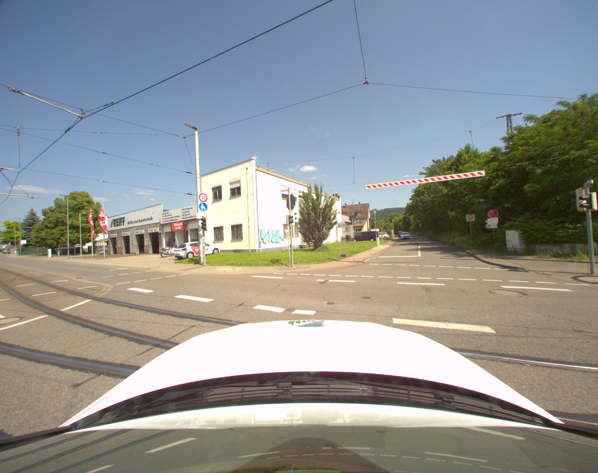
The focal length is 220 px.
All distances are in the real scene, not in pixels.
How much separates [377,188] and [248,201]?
12.9m

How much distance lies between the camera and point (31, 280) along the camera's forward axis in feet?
37.8

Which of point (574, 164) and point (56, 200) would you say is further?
point (56, 200)

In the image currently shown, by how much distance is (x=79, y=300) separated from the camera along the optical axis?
22.1 ft

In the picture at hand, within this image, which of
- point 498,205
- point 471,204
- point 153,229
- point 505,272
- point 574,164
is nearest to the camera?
point 505,272

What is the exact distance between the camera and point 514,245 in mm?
13325

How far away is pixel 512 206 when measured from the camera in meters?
15.6

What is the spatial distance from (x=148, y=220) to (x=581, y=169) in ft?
139

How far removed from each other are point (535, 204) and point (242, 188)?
2243 cm

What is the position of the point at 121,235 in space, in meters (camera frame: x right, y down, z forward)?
(-30.19, 0.11, 37.21)

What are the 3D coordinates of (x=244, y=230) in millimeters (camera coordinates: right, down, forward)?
(-5637, -430, 21613)

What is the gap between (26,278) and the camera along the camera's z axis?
40.2ft

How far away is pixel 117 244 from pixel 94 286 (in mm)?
37064

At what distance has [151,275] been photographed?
39.8 feet

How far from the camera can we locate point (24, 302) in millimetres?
6727

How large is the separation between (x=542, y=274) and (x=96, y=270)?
25.3 meters

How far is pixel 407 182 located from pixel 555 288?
6.93 m

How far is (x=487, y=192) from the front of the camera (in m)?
17.1

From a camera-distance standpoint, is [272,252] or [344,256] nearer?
[344,256]

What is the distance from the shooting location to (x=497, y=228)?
56.5ft

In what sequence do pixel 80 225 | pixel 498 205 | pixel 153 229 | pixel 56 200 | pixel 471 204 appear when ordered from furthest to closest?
1. pixel 56 200
2. pixel 80 225
3. pixel 153 229
4. pixel 471 204
5. pixel 498 205

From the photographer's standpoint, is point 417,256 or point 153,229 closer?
point 417,256

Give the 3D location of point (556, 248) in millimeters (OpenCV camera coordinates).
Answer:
(13117, 687, 11571)
